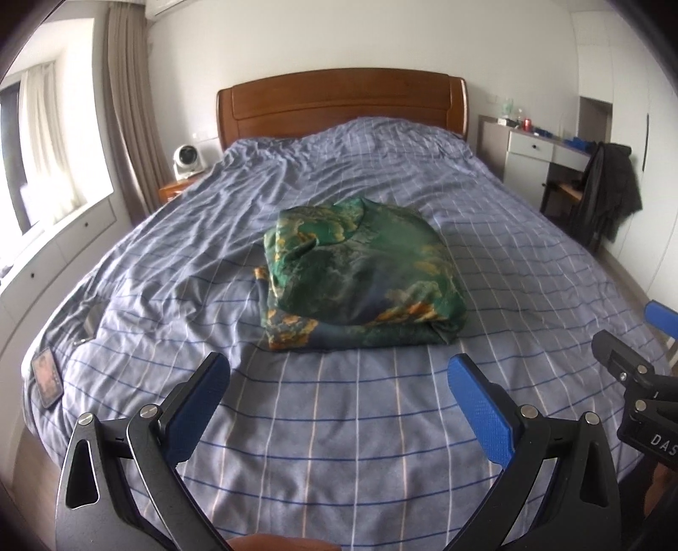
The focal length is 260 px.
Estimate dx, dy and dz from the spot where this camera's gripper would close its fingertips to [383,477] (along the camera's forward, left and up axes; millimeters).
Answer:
(58, -43, -148)

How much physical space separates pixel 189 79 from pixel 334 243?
2.335 meters

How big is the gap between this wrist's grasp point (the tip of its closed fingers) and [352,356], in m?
0.192

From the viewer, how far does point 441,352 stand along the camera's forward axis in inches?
11.93

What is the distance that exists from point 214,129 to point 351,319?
2.185 m

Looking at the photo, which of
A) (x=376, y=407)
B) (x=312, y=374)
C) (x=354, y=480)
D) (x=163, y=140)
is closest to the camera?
(x=354, y=480)

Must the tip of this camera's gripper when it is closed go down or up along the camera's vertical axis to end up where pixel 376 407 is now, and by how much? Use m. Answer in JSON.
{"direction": "down", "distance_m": 0.101}

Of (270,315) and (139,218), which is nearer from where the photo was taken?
(270,315)

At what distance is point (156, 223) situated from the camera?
0.765 metres

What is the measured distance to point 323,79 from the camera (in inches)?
55.80

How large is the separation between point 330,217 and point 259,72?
1.923 m

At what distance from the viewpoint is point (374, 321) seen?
312 mm

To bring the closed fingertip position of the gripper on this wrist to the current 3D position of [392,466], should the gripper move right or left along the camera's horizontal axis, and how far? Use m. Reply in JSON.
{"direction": "right", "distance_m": 0.052}

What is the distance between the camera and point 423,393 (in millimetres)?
258

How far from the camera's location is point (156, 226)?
2.335ft

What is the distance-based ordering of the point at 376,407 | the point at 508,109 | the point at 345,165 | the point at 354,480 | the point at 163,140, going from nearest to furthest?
the point at 354,480 → the point at 376,407 → the point at 345,165 → the point at 508,109 → the point at 163,140

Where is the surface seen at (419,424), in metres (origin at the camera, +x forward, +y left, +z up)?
(0.229, -0.084, -0.147)

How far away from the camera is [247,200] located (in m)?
0.850

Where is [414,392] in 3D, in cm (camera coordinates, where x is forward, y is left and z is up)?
(26.2, -8.5, -12.4)

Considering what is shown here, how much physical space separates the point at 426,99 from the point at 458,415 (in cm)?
192.5

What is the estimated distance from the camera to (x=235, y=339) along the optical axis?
36.3 cm

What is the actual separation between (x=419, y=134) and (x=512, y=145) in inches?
26.21

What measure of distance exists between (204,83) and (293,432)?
239.8 centimetres

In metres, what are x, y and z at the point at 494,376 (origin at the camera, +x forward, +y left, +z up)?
(0.260, -0.190, -0.117)

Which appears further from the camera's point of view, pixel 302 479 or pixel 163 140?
pixel 163 140

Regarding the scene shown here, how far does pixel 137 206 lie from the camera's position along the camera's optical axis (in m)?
1.726

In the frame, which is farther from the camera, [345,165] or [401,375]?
[345,165]
